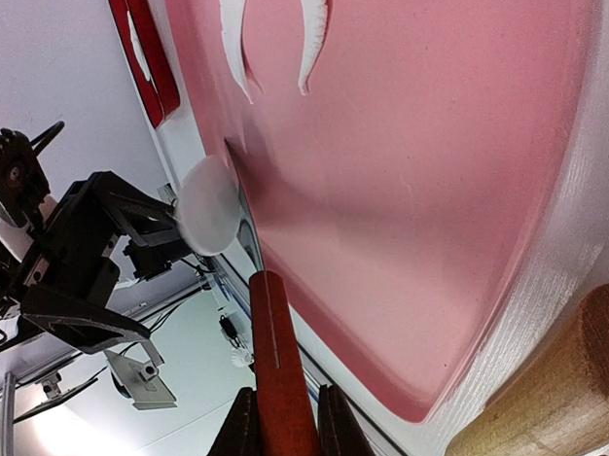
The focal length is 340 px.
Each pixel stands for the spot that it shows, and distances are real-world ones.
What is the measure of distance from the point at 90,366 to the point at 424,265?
3.819ft

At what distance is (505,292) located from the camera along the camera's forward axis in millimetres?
81

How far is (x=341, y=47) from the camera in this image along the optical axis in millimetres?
90

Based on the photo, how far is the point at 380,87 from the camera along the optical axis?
86 millimetres

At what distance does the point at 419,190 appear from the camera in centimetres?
9.3

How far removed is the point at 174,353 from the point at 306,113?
1.508 metres

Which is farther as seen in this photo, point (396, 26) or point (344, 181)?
point (344, 181)

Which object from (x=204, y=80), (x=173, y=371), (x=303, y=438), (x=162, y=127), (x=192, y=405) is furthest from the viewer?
(x=192, y=405)

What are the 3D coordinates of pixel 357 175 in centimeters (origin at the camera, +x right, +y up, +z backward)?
(1.9, 1.9, -11.6)

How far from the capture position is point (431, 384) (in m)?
0.139

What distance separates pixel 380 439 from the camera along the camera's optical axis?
247mm

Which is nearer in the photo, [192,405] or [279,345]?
[279,345]

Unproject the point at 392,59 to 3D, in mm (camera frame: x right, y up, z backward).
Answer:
(23, 43, -77)

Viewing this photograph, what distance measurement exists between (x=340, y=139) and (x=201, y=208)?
0.352 feet

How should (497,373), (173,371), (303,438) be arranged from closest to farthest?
1. (303,438)
2. (497,373)
3. (173,371)

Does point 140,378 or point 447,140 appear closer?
point 447,140

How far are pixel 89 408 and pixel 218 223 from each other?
164.6cm

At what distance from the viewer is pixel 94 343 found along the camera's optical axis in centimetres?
17.6

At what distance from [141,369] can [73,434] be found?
99.0cm

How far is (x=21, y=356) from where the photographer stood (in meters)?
0.672

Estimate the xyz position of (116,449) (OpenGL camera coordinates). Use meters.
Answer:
(-1.056, -1.255, -1.396)

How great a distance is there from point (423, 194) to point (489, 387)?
79 millimetres

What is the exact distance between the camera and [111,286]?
0.218m
